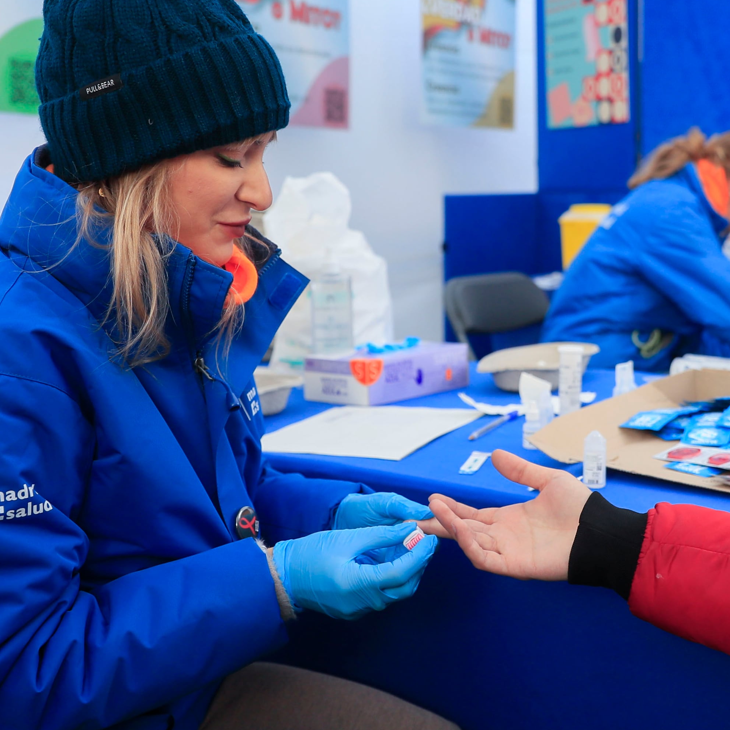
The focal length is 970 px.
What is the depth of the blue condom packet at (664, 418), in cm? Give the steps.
Endpoints: (622, 422), (697, 412)
Actual span ≈ 11.8 cm
Span in pixels = √((697 − 622)² + (422 − 412)²) = 76 px
Distance from the camera = focal length × actual span / span in pixels = 970 × 11.8 / 76 = 150.6 cm
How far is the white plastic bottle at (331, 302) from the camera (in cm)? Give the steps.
Endpoints: (327, 262), (332, 353)
Actual span ≈ 21.3 cm
Span in pixels = √((332 − 327)² + (353 − 262)²) = 91 px
Distance from the camera = focal length × actual span / span in pixels = 970 × 21.3 / 91 = 227.0 cm
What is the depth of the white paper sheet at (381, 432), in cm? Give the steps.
Endpoints: (264, 433), (448, 432)
Actual span ≈ 31.8 cm
Span in pixels = √((448 − 264)² + (433 − 432)²) = 184 px
Distance from the camera = focal length × actual span / span in pixels = 970 × 31.8 / 184 = 167.6 cm
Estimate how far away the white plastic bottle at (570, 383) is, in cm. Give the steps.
Endpoints: (571, 343), (571, 412)
Actual span ≈ 12.7 cm
Span in pixels = 412 − 343 = 69 px
Distance from the camera = focal length × actual span / span in pixels = 970 × 12.7 / 69 = 178.5 cm
